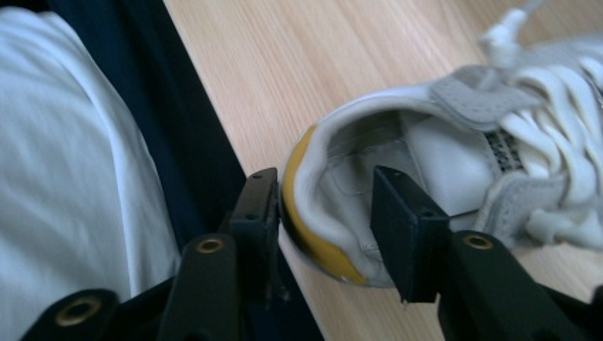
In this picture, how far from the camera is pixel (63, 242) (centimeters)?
16.2 centimeters

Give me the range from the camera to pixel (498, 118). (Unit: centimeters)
8.7 centimeters

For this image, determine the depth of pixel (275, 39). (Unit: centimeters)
16.8 centimeters

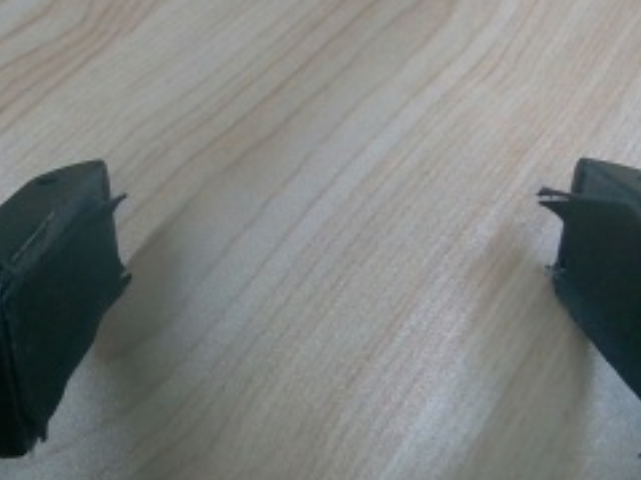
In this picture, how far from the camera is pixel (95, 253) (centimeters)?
8.2 centimeters

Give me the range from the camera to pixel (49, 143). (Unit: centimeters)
11.5 centimeters

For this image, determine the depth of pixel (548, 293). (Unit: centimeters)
10.9 centimeters

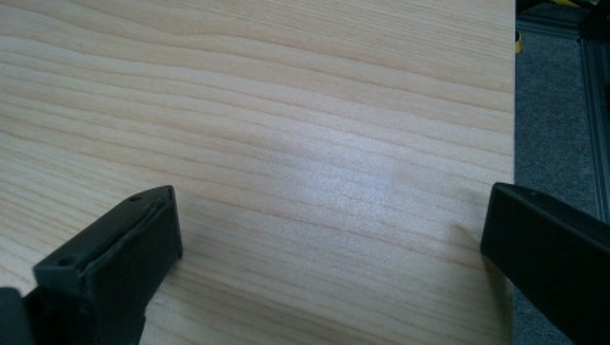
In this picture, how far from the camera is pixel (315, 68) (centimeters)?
13.3 centimeters

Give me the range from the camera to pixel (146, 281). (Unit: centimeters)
6.8 centimeters

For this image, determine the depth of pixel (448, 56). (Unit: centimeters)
13.5 centimeters

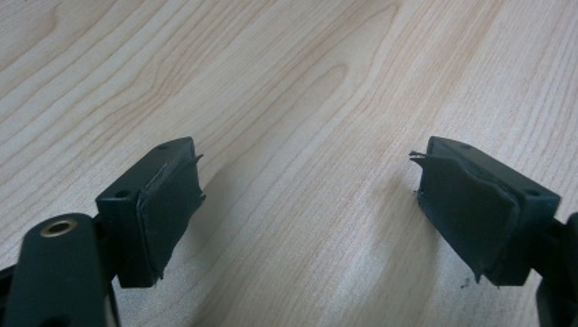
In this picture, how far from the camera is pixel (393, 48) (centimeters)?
13.5 centimeters

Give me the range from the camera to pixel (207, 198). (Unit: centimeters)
10.7 centimeters

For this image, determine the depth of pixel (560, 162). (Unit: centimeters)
11.4 centimeters

